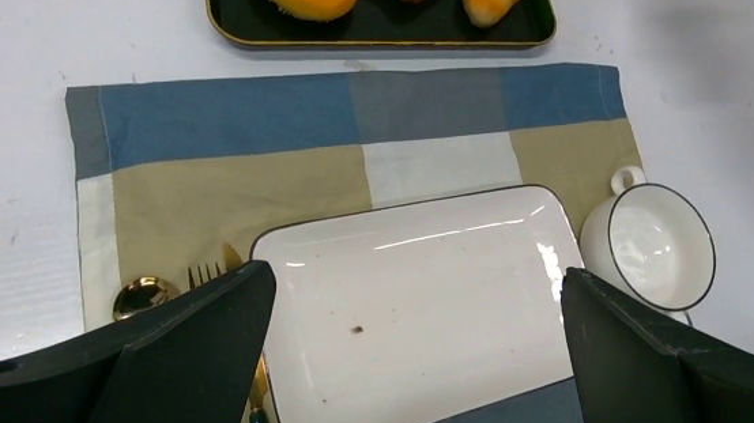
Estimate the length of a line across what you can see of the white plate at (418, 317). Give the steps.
Physical span ≈ 15.5 cm
Opposite edges: (404, 206), (444, 418)
Apparent span = sqrt((444 - 404)^2 + (418 - 206)^2) = 216 px
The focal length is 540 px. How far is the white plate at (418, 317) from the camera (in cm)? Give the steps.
Depth = focal length * physical span / apparent span = 540 * 15.5 / 216 = 38.8 cm
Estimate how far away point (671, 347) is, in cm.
9.1
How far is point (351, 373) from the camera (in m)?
0.37
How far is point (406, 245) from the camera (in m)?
0.40
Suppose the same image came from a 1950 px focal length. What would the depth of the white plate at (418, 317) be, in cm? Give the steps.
Depth = focal length * physical span / apparent span = 1950 * 15.5 / 216 = 139.9 cm
